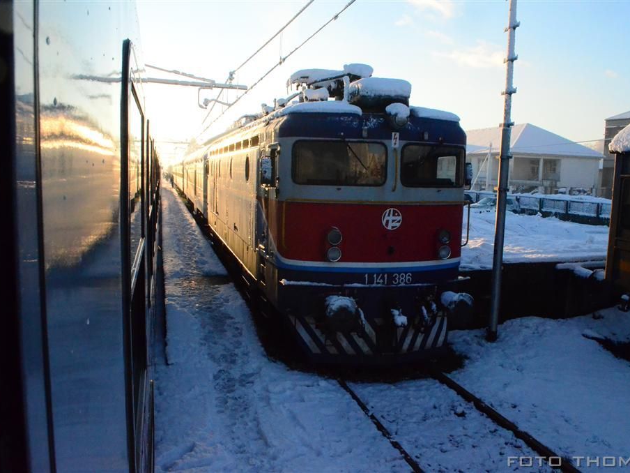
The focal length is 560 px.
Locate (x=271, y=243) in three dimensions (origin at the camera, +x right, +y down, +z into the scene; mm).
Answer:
(-547, 92, 7119)

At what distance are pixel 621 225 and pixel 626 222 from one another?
0.31ft

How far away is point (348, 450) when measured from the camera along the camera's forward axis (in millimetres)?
5101

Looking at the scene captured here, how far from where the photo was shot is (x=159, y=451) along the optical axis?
194 inches

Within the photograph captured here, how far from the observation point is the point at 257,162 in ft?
26.3

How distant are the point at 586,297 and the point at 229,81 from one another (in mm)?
14483

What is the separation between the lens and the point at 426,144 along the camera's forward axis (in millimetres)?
7029

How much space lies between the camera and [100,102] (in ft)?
5.25

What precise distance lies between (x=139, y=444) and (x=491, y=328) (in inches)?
270

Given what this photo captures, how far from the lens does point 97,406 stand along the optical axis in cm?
127

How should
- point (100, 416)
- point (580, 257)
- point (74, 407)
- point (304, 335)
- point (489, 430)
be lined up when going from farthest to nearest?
point (580, 257) > point (304, 335) > point (489, 430) > point (100, 416) > point (74, 407)

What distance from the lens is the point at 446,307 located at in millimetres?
7037

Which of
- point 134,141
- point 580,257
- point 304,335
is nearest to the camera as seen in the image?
point 134,141

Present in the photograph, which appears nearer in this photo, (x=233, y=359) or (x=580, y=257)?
(x=233, y=359)

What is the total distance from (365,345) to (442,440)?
197cm

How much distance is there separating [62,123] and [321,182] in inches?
225

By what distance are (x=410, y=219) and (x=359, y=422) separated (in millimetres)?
2572

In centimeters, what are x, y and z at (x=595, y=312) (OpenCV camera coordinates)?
(470, 127, 939)

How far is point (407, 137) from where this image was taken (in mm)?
6897

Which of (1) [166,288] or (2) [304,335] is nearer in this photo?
(2) [304,335]

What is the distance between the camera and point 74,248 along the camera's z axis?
1148 millimetres

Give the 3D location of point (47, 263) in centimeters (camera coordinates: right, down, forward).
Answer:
(-44, 4, 93)

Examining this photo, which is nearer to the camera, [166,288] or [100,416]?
[100,416]
